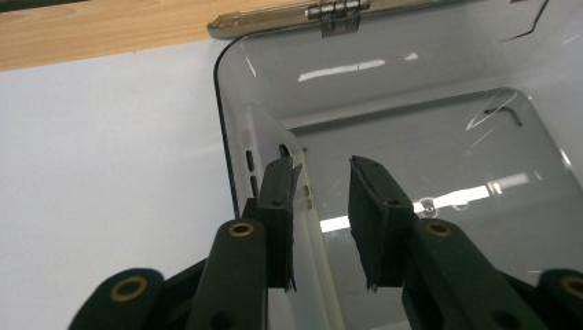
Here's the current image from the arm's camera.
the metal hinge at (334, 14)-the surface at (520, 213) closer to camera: metal hinge at (334, 14)
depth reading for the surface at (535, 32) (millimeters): 184
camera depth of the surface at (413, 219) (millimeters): 75
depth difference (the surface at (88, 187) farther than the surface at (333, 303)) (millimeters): 31
